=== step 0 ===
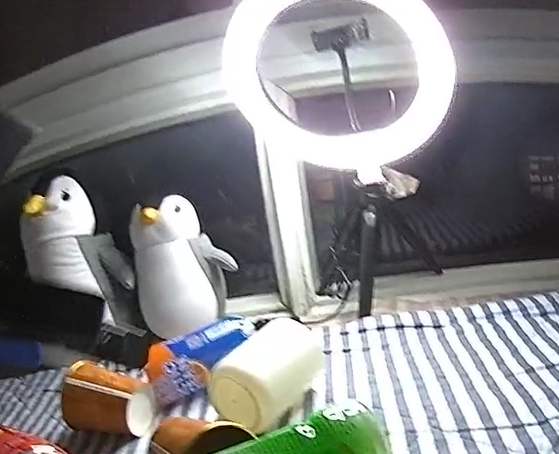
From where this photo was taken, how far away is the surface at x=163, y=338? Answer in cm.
74.5
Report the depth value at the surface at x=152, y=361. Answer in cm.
52.2
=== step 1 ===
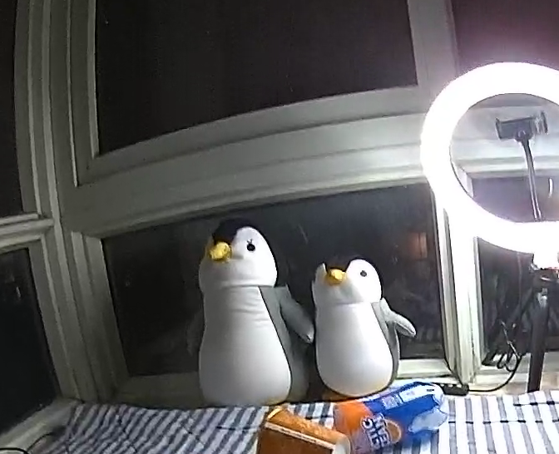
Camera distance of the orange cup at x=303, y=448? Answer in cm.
50.7
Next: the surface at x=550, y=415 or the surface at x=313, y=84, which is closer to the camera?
surface at x=550, y=415
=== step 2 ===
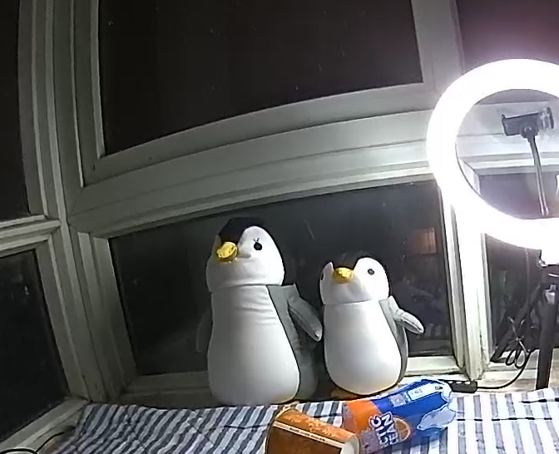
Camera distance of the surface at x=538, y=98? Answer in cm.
66.1
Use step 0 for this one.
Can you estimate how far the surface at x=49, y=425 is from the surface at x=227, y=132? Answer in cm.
48.6
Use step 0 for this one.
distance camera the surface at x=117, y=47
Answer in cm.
74.0
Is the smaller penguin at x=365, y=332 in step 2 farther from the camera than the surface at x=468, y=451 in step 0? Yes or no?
Yes
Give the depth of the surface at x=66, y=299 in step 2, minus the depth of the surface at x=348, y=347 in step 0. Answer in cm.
41.0
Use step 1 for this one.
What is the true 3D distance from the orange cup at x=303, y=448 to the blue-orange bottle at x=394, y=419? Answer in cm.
11.7
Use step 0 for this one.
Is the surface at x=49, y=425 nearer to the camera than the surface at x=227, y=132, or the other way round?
surface at x=49, y=425
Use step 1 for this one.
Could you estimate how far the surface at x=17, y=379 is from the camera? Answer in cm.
89.7
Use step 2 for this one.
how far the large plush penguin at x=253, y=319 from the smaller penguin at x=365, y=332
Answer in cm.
17.3
